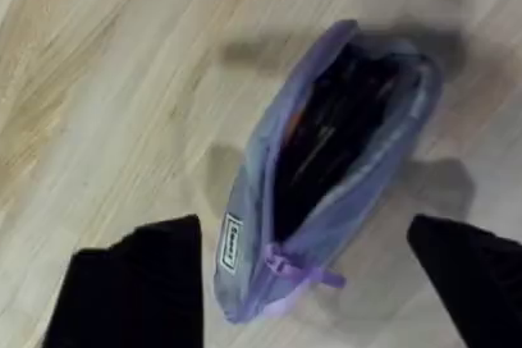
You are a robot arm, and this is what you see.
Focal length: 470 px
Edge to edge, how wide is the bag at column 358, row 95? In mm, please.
Around 86 mm
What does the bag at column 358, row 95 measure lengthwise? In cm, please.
Around 20.8 cm
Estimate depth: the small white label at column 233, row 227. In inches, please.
Around 12.9 in
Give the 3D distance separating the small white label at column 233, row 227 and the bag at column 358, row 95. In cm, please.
Around 12.3 cm
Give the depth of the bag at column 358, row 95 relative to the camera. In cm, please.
Around 31.4 cm
